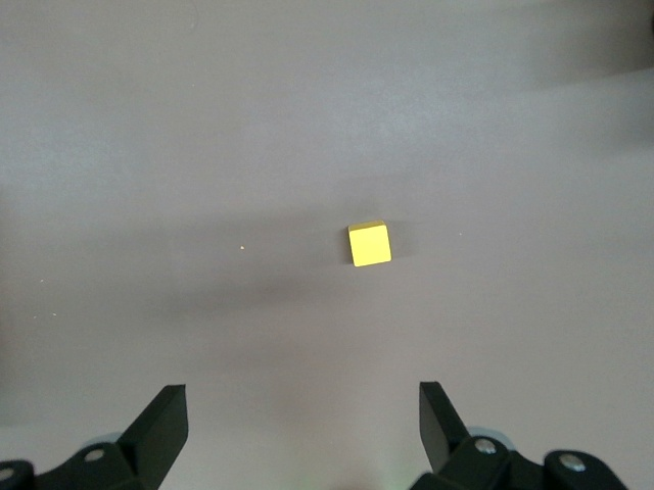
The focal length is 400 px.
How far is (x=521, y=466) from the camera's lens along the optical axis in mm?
103

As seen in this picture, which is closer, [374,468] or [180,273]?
[180,273]

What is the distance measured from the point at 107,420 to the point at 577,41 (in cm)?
90.0

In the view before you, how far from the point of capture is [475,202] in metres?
0.56

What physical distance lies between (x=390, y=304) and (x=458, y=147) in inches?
9.62

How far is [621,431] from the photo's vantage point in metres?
0.63

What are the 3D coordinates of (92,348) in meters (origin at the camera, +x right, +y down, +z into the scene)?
(-0.380, 0.164, 0.628)

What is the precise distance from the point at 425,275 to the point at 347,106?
0.863 feet

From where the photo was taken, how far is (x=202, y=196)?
56.7 centimetres

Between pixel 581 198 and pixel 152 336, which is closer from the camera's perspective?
pixel 581 198

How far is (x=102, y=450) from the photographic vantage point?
0.11m

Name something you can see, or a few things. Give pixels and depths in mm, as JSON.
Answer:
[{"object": "block", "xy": [368, 245], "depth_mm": 541}]

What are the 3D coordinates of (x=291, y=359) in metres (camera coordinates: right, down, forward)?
(-0.059, 0.178, 0.620)

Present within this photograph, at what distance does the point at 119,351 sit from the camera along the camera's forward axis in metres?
0.63

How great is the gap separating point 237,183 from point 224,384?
32.2cm

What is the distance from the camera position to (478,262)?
1.883ft

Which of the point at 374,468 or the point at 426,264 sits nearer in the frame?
the point at 426,264

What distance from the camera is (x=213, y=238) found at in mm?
580
